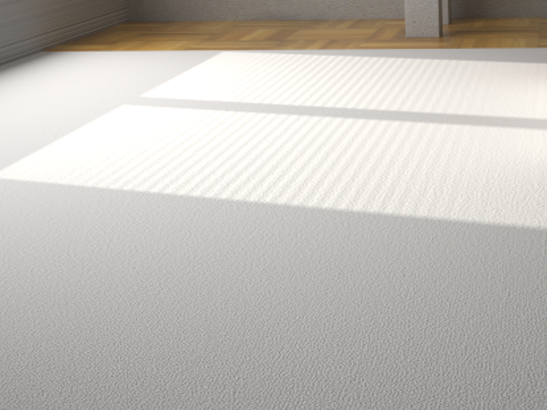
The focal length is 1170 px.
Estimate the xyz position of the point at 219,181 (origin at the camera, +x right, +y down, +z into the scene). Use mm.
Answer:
(-167, -75, 3762)

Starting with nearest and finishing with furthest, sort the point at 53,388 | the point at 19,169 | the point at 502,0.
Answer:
the point at 53,388, the point at 19,169, the point at 502,0

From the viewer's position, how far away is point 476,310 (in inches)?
101

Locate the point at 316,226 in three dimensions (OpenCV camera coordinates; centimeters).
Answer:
(12, 6, 323)

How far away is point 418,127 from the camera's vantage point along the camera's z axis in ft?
14.4

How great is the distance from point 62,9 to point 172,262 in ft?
14.4

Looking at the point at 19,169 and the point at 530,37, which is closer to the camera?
the point at 19,169

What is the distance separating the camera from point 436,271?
2.82 meters

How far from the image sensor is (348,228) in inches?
126

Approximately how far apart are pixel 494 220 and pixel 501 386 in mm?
1053

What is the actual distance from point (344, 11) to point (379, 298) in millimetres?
5302

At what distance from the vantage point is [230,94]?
524 centimetres

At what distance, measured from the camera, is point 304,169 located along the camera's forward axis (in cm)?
385

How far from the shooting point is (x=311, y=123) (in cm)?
455

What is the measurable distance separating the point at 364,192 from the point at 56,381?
1.41 m

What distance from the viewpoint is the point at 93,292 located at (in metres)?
2.84

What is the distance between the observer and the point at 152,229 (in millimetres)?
3301

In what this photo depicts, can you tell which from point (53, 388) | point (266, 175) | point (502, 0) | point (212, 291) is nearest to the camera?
point (53, 388)

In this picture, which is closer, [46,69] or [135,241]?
[135,241]

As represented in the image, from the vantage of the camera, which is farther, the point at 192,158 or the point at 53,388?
the point at 192,158

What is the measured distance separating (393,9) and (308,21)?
57 centimetres

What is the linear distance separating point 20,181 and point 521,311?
1.93 metres

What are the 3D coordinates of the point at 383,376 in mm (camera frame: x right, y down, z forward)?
(212, 322, 2279)
